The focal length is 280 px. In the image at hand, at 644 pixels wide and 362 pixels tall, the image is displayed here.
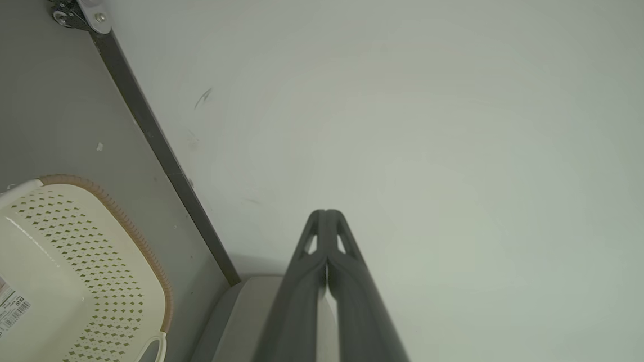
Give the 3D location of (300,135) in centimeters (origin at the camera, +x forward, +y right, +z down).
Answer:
(44.5, -3.4, -7.5)

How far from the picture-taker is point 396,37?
1.170 ft

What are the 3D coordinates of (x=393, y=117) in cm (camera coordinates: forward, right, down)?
(40.5, 10.6, -9.4)

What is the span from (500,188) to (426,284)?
0.840 feet

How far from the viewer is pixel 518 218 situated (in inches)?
17.68

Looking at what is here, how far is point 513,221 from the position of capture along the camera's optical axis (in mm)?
451

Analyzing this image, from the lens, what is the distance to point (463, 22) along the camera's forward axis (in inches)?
13.27

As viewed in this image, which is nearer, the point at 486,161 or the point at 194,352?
the point at 486,161

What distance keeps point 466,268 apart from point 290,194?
361 millimetres

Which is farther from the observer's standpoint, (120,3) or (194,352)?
(194,352)

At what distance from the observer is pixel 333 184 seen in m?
0.479

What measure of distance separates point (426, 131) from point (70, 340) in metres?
0.583

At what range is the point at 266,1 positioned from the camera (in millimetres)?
368

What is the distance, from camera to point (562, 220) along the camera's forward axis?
443 mm

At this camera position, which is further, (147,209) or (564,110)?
(147,209)

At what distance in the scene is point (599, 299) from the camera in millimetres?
503

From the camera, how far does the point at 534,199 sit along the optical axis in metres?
0.430

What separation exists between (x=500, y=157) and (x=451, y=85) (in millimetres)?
137

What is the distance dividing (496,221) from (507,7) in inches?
12.66

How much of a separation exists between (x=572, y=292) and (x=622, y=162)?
0.273 meters

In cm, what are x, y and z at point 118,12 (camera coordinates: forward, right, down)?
(41.3, -31.4, -26.0)
